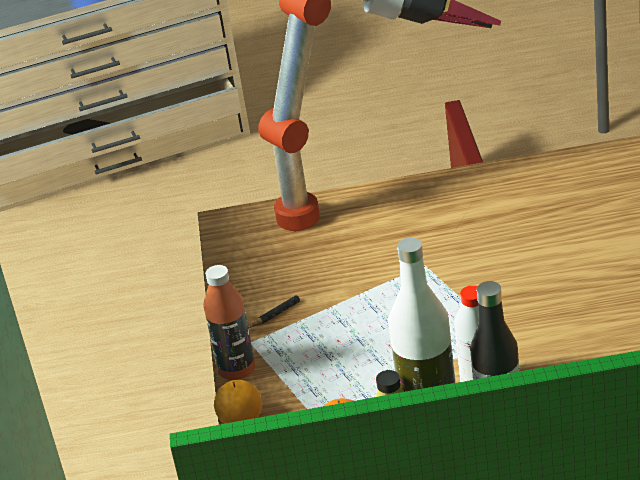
hey which is further back, the bottle at pixel <227, 326> or point <8, 358>
Return JSON. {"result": "point <8, 358>"}
Less than 1.6 m from the camera: is that where point <433, 2> is? Return JSON. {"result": false}
What's the camera's distance to the marker at pixel <276, 311>? I need it in metres. Return JSON. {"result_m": 2.35}
Tell me how far into the scene point <510, 299> sits, measured from the camera. I need it in metres. Return JSON. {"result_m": 2.32}
At what distance from the camera does point <446, 43> appear? I need it in metres. Return JSON. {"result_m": 4.45}
I'd like the distance from the camera to point <364, 382>. I need it in metres. Return JSON. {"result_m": 2.22}
Judging from the image, how far is the marker at pixel <276, 311> from point <8, 358>? I need it in metres. Return JSON. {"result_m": 0.49}
I'd like to know the distance between the bottle at pixel <227, 326> and point <446, 43>. I need it in metres. Return JSON. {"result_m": 2.39}
